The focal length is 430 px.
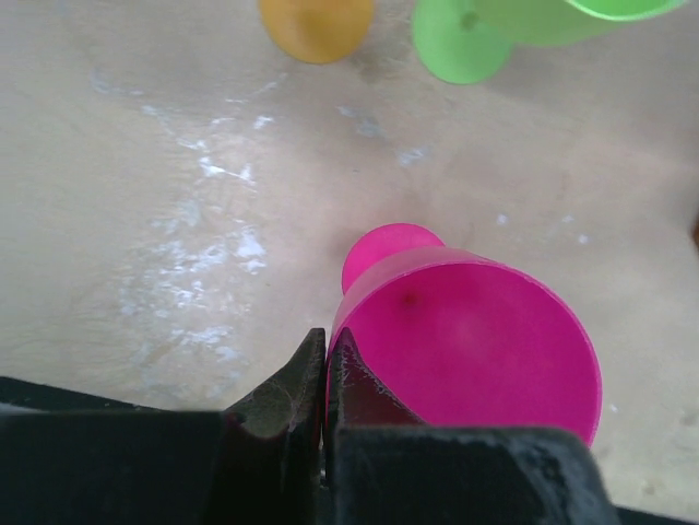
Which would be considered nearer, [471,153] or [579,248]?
[471,153]

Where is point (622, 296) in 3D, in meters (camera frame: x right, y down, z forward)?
(0.225, 0.026, 0.355)

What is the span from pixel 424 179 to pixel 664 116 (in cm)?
19.1

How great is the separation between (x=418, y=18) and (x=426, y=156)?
92 millimetres

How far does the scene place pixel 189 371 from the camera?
337mm

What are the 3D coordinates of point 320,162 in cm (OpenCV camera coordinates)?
(-2.5, -7.4, 30.5)

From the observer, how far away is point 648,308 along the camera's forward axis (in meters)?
0.36

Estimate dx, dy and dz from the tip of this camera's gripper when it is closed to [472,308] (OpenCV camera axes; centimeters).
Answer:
(5.6, -0.7, 2.6)

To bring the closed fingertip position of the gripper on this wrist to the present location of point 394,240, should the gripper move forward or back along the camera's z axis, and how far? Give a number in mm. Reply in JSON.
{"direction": "forward", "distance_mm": 124}

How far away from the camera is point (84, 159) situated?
0.29 metres

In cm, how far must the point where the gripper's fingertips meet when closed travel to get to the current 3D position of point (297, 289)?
18.3

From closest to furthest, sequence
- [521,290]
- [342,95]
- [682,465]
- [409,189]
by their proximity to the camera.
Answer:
1. [521,290]
2. [342,95]
3. [409,189]
4. [682,465]

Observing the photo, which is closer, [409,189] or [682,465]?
[409,189]

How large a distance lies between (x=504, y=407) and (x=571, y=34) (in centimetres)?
14.8

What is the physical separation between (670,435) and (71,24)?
586 mm

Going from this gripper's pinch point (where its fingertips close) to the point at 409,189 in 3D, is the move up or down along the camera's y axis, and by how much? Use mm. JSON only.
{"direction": "up", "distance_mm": 81}

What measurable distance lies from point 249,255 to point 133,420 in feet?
0.96

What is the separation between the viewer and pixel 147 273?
12.36 inches

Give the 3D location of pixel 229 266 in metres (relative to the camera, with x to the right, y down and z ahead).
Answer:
(-0.094, 0.000, 0.318)

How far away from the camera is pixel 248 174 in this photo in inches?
11.91

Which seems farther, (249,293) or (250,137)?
(249,293)

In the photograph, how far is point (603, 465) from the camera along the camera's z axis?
0.40 m

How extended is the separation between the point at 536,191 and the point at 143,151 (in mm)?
289

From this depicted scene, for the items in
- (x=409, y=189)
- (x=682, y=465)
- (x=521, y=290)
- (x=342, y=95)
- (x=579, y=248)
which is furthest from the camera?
(x=682, y=465)

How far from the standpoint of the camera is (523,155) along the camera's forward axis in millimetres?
317

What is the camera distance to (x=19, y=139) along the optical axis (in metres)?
0.28

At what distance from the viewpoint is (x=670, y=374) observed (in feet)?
1.24
